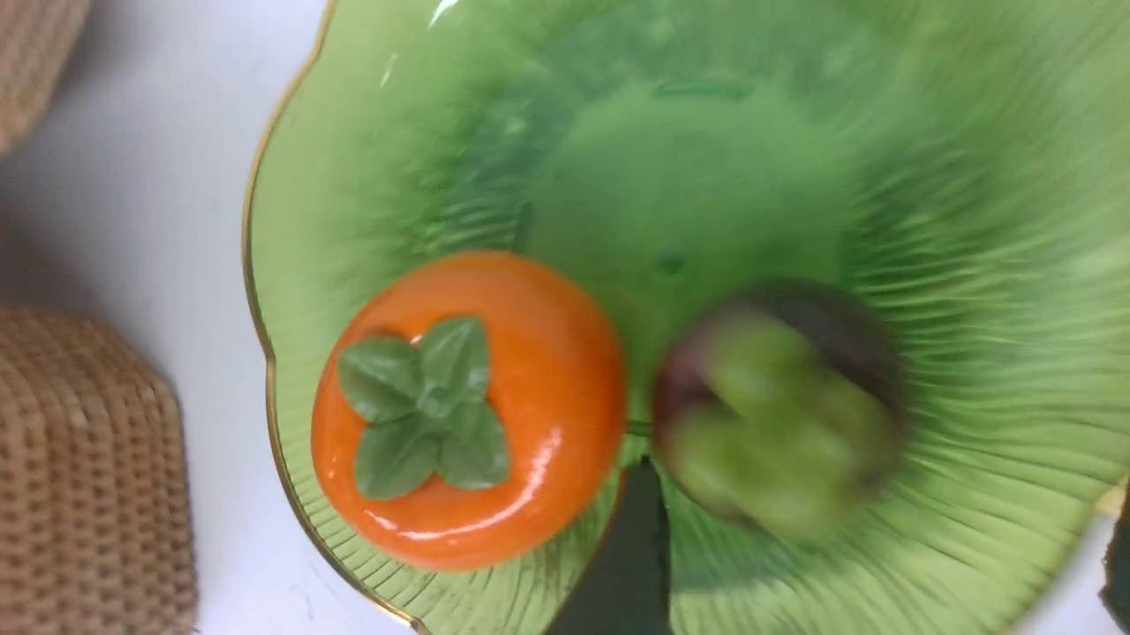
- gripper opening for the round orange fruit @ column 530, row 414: 77 mm
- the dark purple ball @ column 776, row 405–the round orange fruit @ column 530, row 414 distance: 61 mm
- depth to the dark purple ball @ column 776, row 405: 165 mm
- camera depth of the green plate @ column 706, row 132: 239 mm
